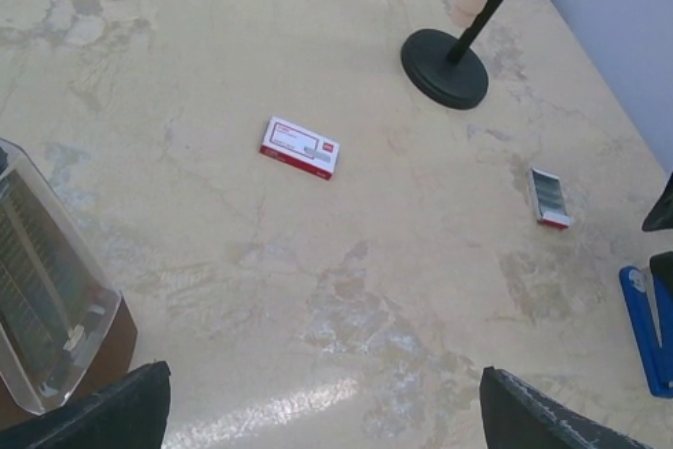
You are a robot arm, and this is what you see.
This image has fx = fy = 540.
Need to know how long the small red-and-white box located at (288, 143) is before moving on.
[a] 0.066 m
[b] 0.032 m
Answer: a
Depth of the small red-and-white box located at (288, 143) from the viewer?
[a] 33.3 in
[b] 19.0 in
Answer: b
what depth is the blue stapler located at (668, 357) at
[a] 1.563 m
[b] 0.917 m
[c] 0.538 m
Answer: c
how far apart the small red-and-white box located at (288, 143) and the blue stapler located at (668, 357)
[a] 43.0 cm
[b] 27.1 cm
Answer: a
